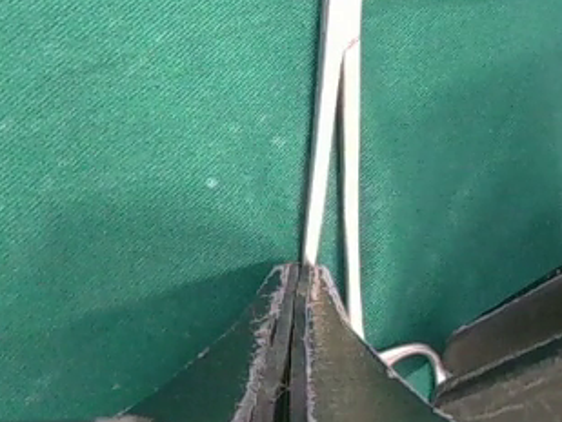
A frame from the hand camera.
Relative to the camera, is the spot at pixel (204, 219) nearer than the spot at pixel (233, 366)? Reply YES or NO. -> NO
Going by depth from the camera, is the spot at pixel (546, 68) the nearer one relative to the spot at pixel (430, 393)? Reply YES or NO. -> NO
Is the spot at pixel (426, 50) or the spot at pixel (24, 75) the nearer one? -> the spot at pixel (24, 75)
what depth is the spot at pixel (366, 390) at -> 8.5 cm
